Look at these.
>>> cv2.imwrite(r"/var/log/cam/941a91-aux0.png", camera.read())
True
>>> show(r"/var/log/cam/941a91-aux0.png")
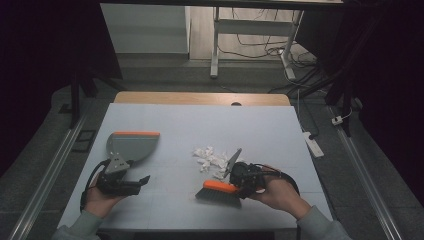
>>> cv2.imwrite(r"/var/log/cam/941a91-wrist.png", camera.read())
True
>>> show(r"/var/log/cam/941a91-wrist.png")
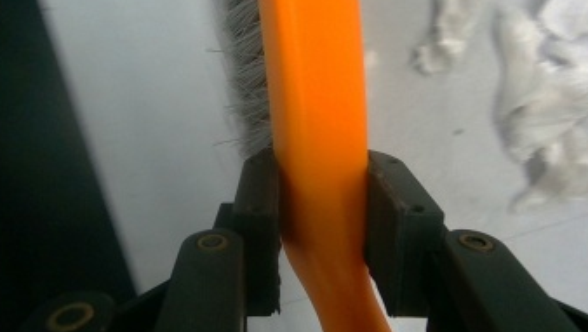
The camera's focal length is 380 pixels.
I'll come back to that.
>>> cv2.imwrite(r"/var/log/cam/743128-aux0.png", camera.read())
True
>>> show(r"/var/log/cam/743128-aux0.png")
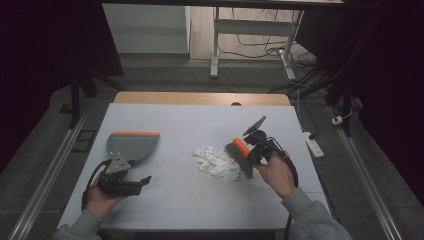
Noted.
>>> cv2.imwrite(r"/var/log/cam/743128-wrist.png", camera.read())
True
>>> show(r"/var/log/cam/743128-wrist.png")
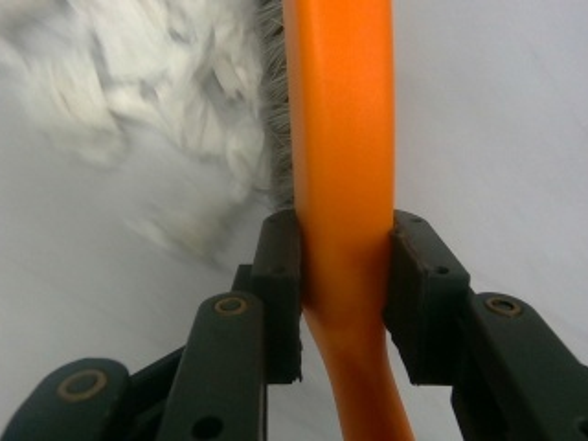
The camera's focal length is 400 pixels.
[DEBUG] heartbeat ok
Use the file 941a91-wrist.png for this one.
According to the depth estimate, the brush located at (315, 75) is 3.4 inches from the camera.
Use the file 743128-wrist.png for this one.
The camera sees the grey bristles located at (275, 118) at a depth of 6.2 inches.
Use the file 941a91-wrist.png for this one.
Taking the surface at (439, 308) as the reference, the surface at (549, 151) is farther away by 3.5 inches.
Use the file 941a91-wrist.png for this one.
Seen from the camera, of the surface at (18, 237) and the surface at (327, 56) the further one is the surface at (18, 237).
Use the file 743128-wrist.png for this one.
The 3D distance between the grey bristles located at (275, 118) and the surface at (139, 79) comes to 2.3 inches.
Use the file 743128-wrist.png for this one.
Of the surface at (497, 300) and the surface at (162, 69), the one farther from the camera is the surface at (162, 69).
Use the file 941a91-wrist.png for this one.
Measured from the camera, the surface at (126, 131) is 6.4 inches away.
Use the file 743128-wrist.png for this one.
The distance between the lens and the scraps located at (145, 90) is 6.4 inches.
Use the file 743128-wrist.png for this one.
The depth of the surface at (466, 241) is 6.4 inches.
